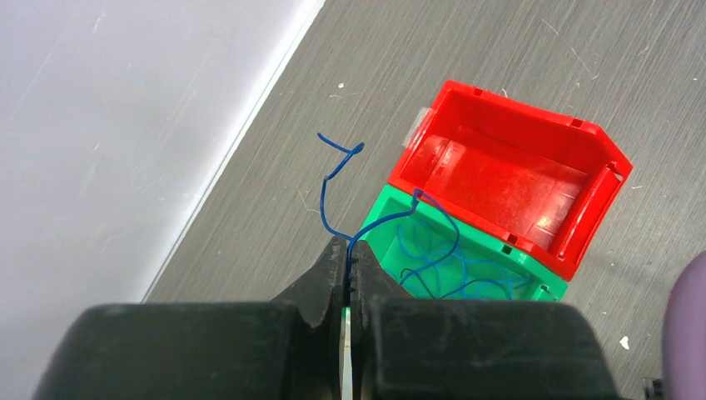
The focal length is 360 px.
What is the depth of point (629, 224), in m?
0.334
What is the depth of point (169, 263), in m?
0.528
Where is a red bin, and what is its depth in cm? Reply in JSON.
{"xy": [523, 168], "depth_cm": 37.9}
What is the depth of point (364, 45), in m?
0.495
